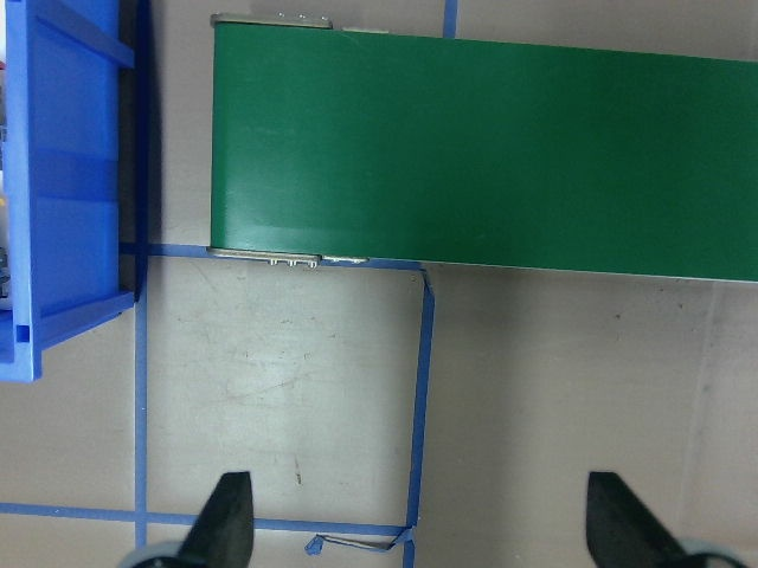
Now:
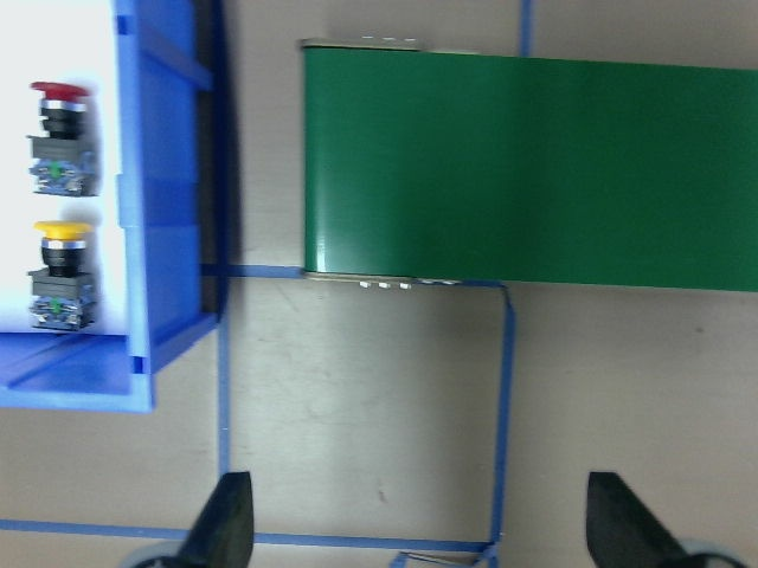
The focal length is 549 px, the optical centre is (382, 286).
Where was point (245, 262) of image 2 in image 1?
[166, 241]
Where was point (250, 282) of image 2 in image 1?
[170, 261]
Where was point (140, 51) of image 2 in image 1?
[30, 18]
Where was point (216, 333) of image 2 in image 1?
[134, 312]
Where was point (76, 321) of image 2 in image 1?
out of view
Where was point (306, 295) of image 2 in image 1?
[225, 275]
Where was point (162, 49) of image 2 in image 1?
[64, 19]
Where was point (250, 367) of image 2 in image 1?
[168, 346]
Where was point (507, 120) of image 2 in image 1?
[413, 102]
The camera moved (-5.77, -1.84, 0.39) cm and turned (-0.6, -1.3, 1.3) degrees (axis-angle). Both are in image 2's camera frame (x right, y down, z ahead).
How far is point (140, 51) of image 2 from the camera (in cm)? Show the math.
In image 1: (30, 18)
Lens distortion: small
Corrected for the turn = (30, 18) rotated by (0.6, 1.3, -1.3) degrees = (40, 23)
Disparity in x = 40 − 140 = -100 px
Pixels from centre = 40 − 382 = -342 px
Depth = (focal length × move right − pixels from centre × move ahead) ÷ disparity = (549 × (-5.77) − (-342) × 0.39) ÷ (-100) = (-3167.73 − (-133.38)) ÷ (-100) = -3034.35 ÷ (-100) = 30.3 cm
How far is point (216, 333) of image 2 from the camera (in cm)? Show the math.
In image 1: (134, 312)
Lens distortion: small
Corrected for the turn = (134, 312) rotated by (0.6, 1.3, -1.3) degrees = (150, 311)
Disparity in x = 150 − 216 = -66 px
Pixels from centre = 150 − 382 = -232 px
Depth = (focal length × move right − pixels from centre × move ahead) ÷ disparity = (549 × (-5.77) − (-232) × 0.39) ÷ (-66) = (-3167.73 − (-90.48)) ÷ (-66) = -3077.25 ÷ (-66) = 46.6 cm
